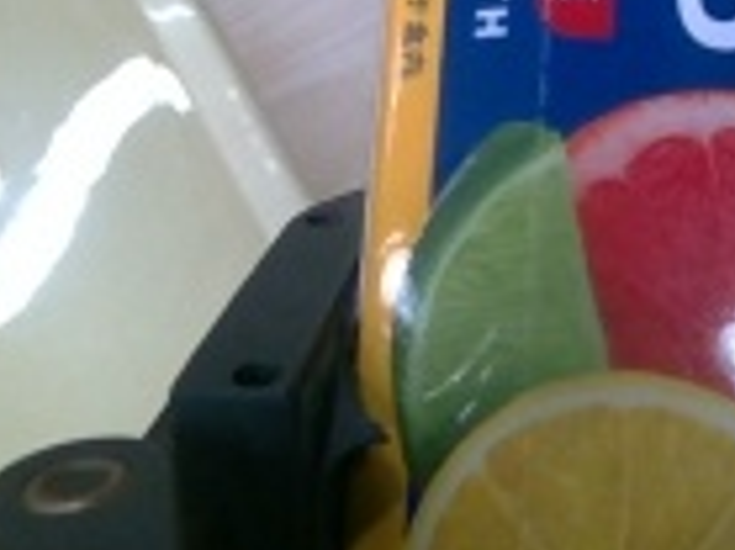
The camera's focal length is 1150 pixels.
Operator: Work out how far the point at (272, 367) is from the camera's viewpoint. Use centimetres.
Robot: Its depth is about 8.2 centimetres.
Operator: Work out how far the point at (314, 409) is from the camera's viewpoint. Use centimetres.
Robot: Its depth is about 8.2 centimetres.
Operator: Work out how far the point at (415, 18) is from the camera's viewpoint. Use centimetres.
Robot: Its depth is about 9.0 centimetres.
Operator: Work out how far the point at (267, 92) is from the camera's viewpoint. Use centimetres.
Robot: Its depth is about 34.9 centimetres.
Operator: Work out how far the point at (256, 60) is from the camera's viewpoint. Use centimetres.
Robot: Its depth is about 34.8 centimetres.
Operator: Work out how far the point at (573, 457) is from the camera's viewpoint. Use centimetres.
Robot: Its depth is about 8.1 centimetres.
